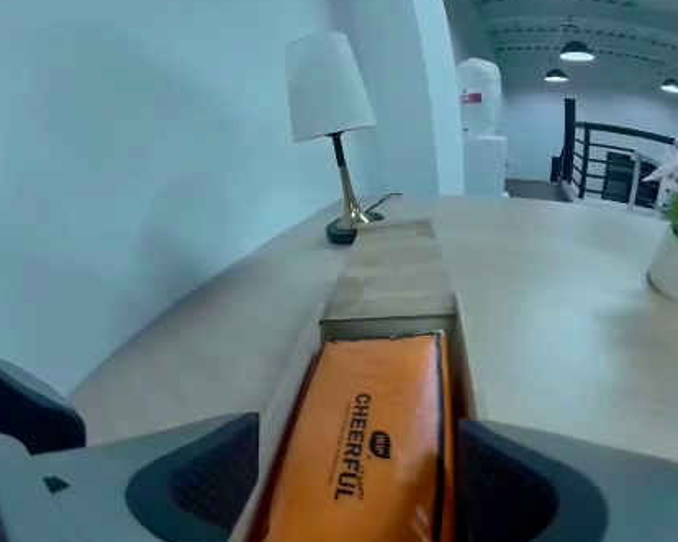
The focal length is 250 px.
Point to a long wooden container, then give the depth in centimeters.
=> (388, 277), 22.6cm
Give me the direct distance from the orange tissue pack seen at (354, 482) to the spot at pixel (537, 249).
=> 41.3cm
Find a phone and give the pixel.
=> No phone in view
